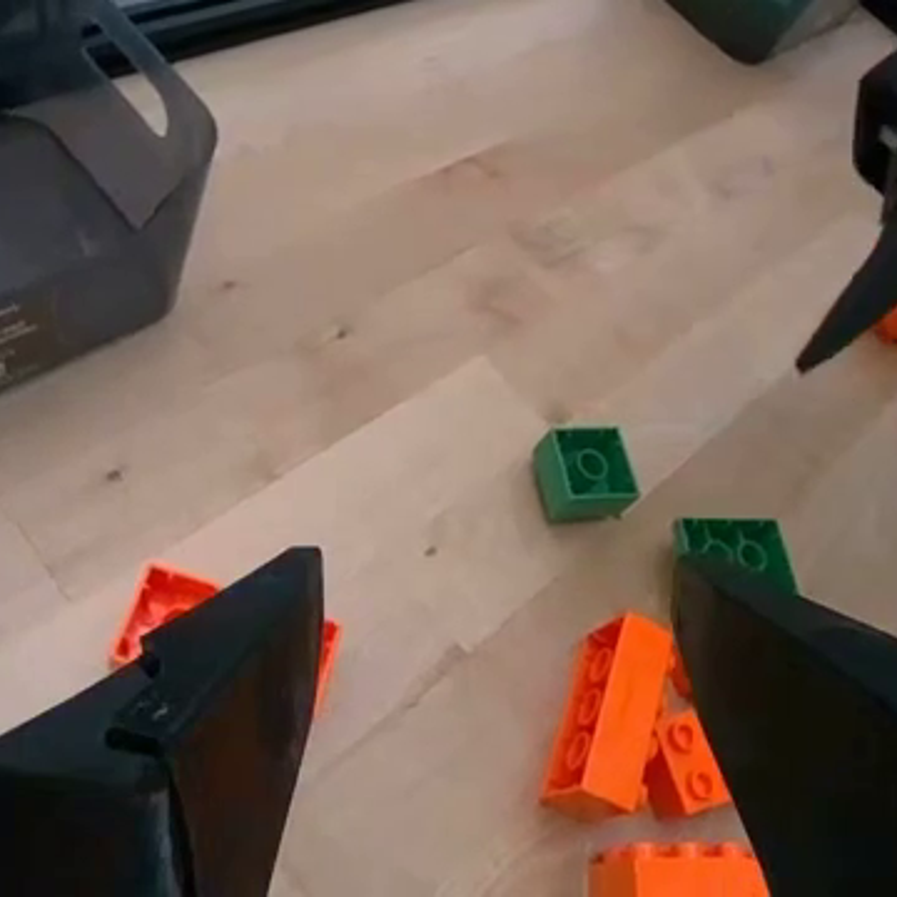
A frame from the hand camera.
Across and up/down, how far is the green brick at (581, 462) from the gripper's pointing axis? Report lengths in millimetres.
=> The sideways and vertical offset from the gripper's axis to the green brick at (581, 462) is 55 mm to the right and 60 mm down.
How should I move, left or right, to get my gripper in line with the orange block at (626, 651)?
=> Should be right.
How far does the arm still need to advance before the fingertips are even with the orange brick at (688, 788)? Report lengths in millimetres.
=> It's 120 mm.
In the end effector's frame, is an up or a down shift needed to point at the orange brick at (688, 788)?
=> In gripper coordinates, pointing straight at the orange brick at (688, 788) requires the gripper to move down.
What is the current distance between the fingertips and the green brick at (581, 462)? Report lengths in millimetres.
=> It measures 231 mm.
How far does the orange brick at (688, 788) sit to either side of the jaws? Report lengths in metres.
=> For the orange brick at (688, 788): 0.080 m to the right.
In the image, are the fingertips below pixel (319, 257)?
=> Yes.
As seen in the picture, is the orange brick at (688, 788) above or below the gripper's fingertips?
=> In the picture, the orange brick at (688, 788) is below the gripper's fingertips.
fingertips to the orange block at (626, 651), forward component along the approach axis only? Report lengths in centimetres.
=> Something like 14.1 cm.
